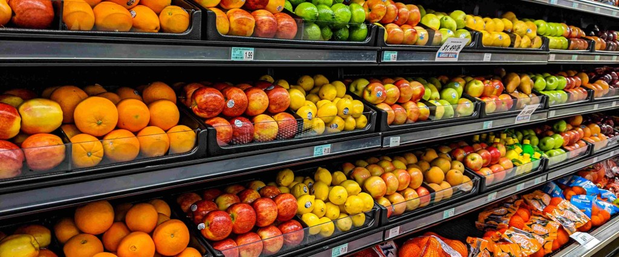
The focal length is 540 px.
In camera coordinates, the orange at <95, 116> has a depth of 98 cm.
The distance separating point <283, 49> and the orange at <95, 116> is roughly 41 cm.
From the camera's viewpoint, the farther of point <21, 3> and point <155, 2> is point <155, 2>.
A straight line from point <57, 33> to point <21, 3> would be 7 cm long.
